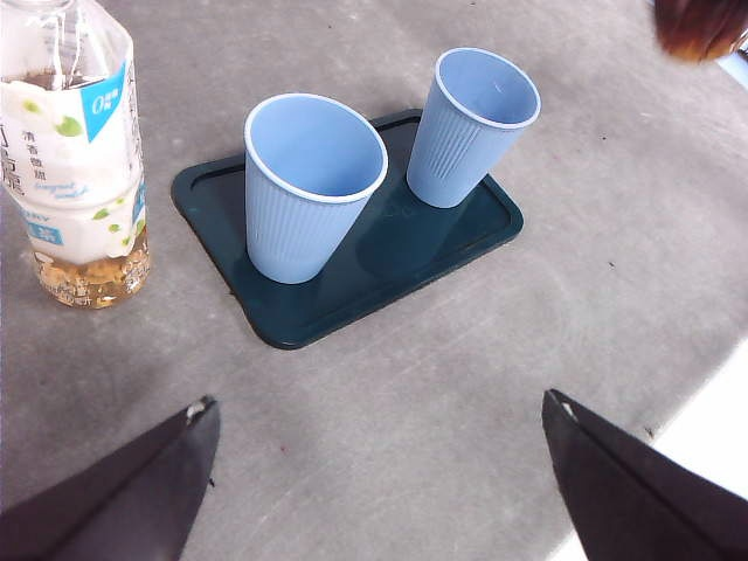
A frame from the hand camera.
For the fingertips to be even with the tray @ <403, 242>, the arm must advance 310 mm.
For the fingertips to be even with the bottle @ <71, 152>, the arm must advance 120 mm.
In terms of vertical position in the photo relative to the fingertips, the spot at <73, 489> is further down.
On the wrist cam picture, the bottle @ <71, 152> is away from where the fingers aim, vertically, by 44 mm up.
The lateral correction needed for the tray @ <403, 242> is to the right.
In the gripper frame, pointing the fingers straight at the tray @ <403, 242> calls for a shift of 16 mm right and 50 mm down.
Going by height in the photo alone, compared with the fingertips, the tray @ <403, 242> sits higher.
